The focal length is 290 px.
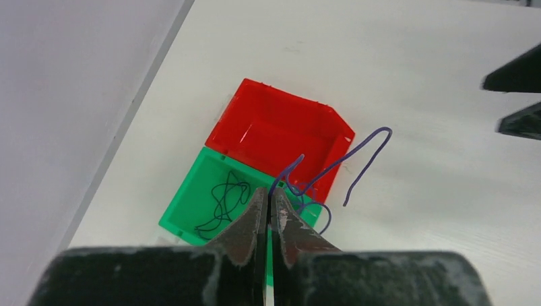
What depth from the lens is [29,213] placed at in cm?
42.4

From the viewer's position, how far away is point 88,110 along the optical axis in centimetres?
47.8

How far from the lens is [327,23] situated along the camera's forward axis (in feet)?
1.782

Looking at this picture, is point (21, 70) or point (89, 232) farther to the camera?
point (89, 232)

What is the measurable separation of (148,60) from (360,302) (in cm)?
63.0

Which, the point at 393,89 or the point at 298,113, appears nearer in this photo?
the point at 298,113

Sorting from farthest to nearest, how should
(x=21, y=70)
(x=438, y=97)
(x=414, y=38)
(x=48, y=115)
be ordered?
(x=414, y=38) > (x=438, y=97) > (x=48, y=115) > (x=21, y=70)

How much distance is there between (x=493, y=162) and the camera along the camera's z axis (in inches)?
16.23

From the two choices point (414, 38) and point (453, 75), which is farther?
point (414, 38)

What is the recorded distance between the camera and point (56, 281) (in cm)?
3.1

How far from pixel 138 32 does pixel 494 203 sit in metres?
0.642

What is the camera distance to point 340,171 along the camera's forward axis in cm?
44.2

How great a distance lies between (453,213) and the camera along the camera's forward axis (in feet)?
1.302

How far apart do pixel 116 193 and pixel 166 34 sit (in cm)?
33.4

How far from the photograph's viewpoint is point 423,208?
40.5cm

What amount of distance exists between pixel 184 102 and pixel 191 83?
1.58 inches

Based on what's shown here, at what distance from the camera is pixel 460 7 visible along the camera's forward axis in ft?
1.679

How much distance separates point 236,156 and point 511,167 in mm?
388

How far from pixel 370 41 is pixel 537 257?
401 mm

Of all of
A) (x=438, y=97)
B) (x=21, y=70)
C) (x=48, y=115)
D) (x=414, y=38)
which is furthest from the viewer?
(x=414, y=38)

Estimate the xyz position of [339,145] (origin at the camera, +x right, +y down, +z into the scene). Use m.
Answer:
(0.098, -0.011, 0.413)

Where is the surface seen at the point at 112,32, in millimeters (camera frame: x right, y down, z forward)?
(-264, -201, 489)

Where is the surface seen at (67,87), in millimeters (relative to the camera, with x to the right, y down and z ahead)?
(-304, -97, 435)
